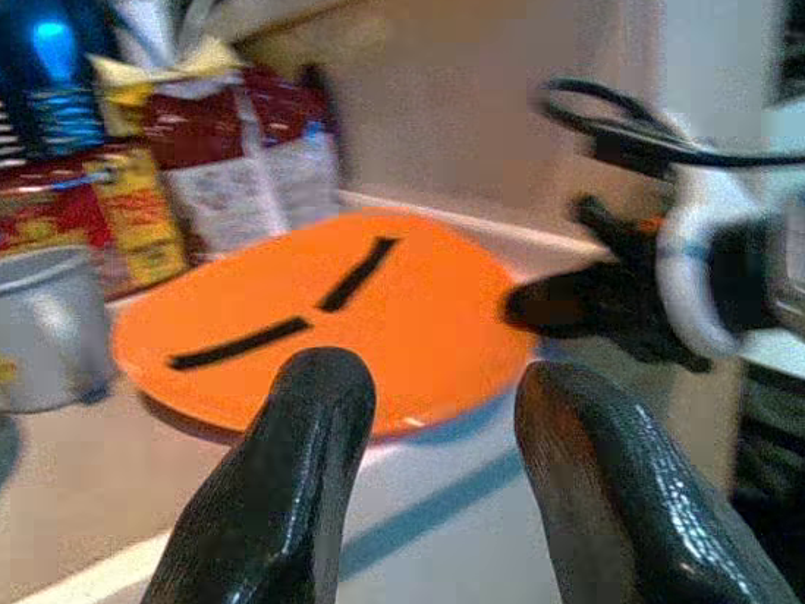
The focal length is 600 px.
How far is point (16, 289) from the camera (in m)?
0.319
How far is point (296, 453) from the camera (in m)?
0.068
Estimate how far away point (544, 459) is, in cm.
8.9
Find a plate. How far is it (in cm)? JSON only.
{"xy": [393, 288], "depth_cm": 37.0}
